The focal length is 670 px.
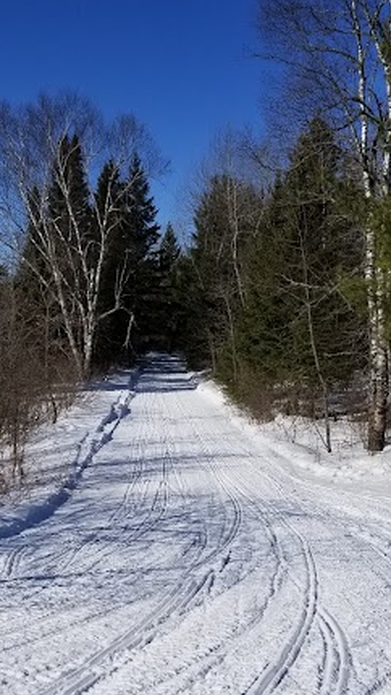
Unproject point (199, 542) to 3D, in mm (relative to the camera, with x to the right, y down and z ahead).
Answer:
(42, 2026, 6777)

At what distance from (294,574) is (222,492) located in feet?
14.3

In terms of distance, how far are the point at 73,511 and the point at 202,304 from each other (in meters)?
33.1

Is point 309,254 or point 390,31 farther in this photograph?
point 309,254

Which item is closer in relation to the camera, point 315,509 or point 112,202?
point 315,509

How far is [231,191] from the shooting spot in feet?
114

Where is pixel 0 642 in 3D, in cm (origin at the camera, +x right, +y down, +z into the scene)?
(-123, 185, 403)

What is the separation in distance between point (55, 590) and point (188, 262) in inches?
1578

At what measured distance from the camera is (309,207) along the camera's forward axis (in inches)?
751

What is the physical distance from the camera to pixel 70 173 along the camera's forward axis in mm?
31581

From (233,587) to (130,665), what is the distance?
5.60ft

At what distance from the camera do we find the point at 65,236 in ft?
113

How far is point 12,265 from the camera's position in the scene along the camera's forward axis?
34.7 m

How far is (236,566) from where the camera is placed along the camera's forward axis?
19.2ft

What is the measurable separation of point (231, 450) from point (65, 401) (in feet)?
32.6

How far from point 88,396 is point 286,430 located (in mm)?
12267

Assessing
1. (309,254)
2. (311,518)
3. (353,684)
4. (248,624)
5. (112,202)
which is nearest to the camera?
(353,684)

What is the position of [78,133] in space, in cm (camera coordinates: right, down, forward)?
(-522, -941, 3153)

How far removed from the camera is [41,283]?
115ft

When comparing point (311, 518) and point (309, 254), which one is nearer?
point (311, 518)

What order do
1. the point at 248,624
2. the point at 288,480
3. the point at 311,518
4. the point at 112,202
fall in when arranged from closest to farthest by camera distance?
the point at 248,624 → the point at 311,518 → the point at 288,480 → the point at 112,202

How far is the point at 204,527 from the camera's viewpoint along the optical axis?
7496 millimetres

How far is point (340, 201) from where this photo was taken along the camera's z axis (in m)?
12.1
